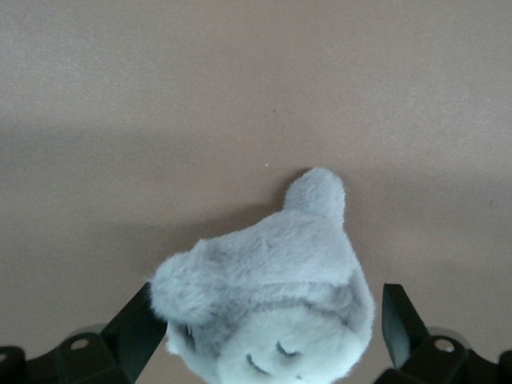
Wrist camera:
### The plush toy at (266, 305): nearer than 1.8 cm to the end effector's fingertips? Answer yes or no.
no

